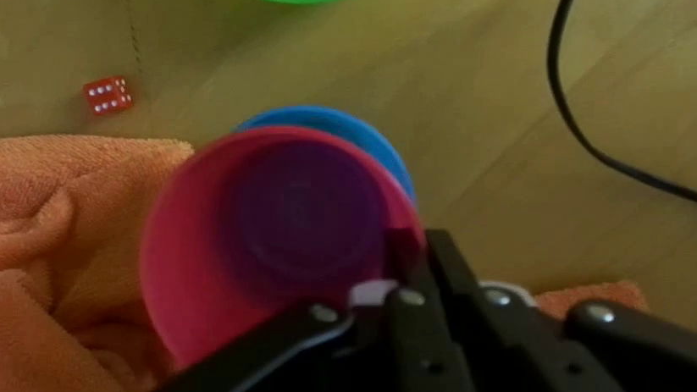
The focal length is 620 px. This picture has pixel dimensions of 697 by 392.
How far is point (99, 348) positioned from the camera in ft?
0.859

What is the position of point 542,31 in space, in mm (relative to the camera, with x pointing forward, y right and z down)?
(280, 84, -72)

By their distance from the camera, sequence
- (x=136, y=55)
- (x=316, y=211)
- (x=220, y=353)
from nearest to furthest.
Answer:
(x=220, y=353), (x=316, y=211), (x=136, y=55)

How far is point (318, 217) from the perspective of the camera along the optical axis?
208 millimetres

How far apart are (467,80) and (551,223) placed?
0.260ft

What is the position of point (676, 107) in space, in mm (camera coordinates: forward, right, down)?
(288, 144, -39)

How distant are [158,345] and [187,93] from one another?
0.119m

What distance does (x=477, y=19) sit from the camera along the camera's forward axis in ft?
0.914

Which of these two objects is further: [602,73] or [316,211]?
[602,73]

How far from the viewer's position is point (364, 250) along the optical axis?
0.210m

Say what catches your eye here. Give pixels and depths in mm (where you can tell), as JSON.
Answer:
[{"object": "black cable", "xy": [602, 157]}, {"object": "pink cup", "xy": [212, 251], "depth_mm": 192}, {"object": "blue cup", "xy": [348, 124]}, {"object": "small red die", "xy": [107, 96], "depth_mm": 271}]

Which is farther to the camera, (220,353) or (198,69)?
(198,69)

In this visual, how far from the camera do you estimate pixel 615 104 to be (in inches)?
11.33

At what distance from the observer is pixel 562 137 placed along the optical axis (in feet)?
0.955

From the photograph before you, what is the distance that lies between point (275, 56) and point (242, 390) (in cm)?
20.9

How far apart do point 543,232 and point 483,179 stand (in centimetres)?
3.9

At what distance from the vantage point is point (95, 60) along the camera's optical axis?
281 millimetres

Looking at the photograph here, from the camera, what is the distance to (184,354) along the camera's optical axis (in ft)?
0.557
